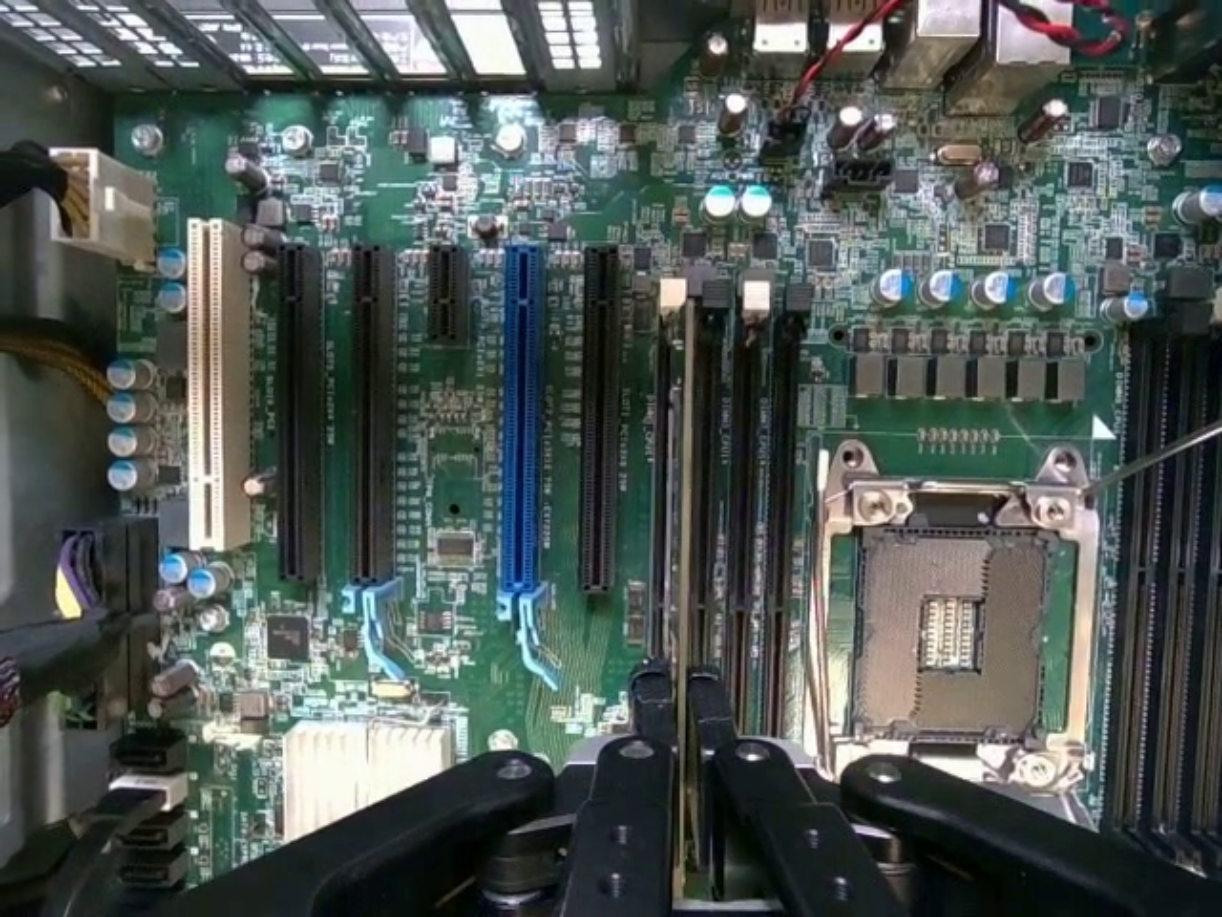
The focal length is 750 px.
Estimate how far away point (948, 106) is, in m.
0.19
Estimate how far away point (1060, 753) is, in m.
0.20
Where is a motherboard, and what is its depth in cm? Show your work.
Pixel: (541, 392)
Edges: (115, 483), (1125, 416)
Span in the image = √((1125 - 115)² + (483 - 416)²) = 1012 px
True span ≈ 27.1 cm
Distance from the camera = focal length × true span / span in the image = 750 × 27.1 / 1012 = 20.1 cm
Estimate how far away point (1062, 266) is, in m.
0.20
